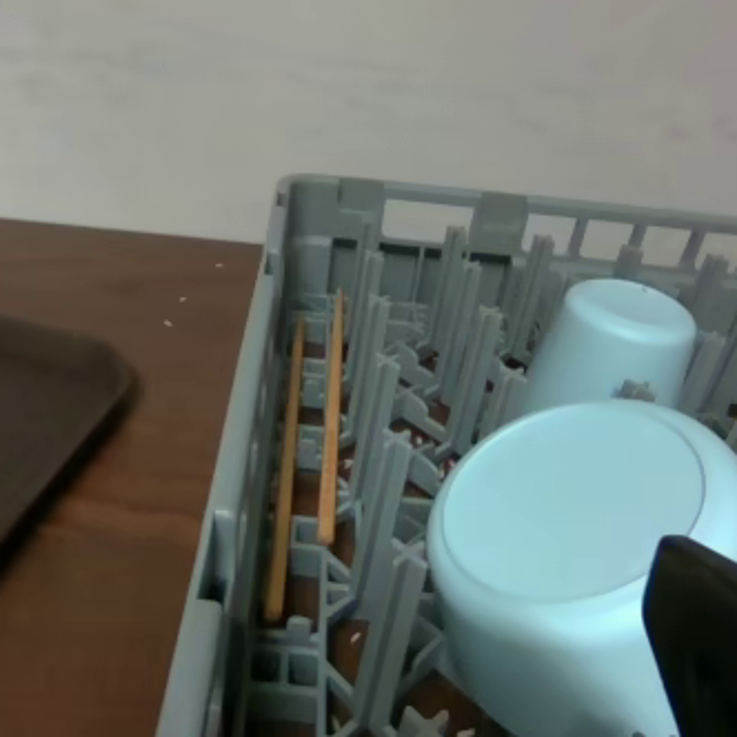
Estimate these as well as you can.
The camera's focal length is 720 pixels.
Query: Tell me which way, left or right, the TCP should go for the bowl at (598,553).
Result: right
Query: How far to go forward till I'm level with the bowl in cm? Digits only.
Result: 9.0
